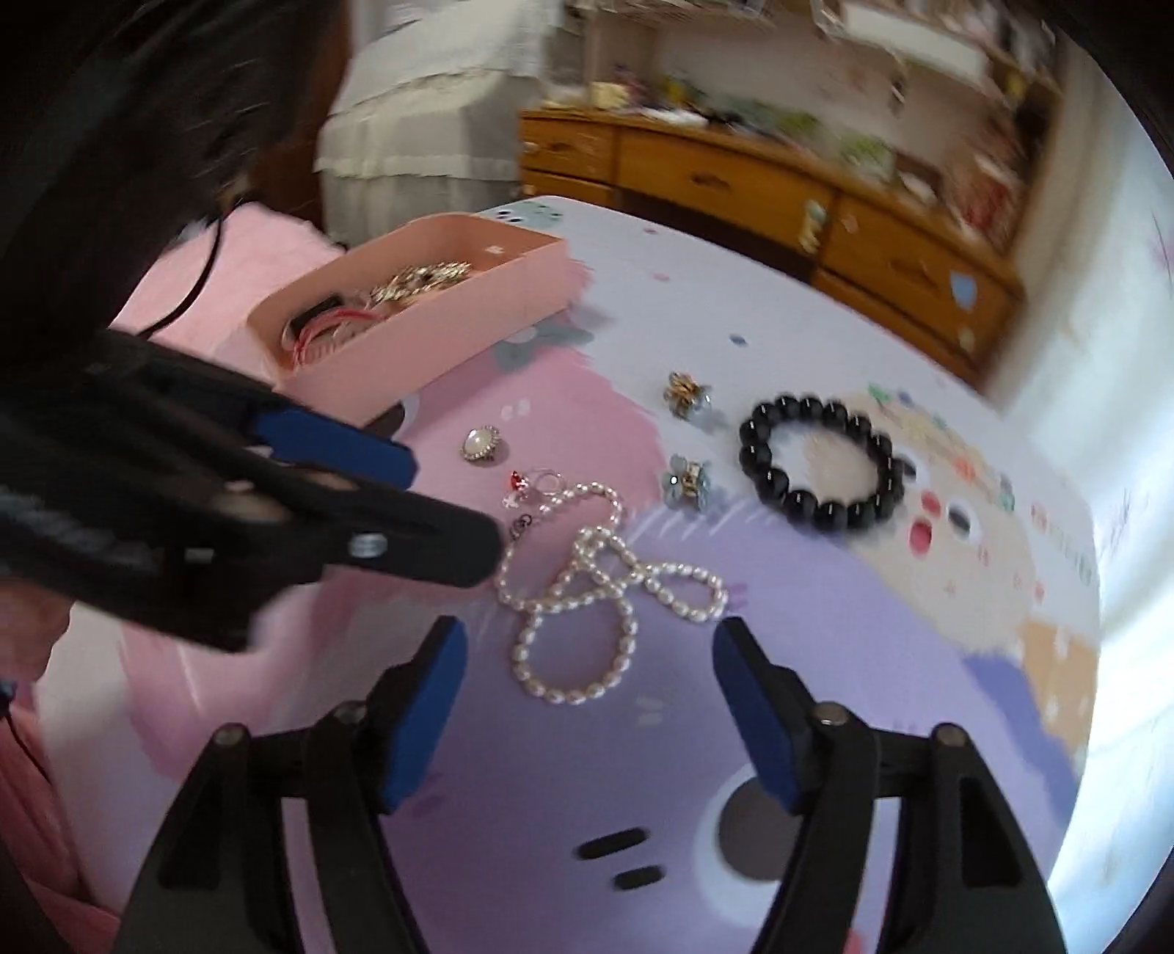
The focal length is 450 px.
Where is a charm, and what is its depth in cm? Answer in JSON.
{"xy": [687, 398], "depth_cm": 20.4}
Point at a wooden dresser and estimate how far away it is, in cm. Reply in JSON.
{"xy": [899, 263], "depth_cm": 52.4}
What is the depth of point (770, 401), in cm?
20.6
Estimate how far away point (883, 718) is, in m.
0.129
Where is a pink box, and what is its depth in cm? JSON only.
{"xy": [523, 279], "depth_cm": 23.0}
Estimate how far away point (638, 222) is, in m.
0.388
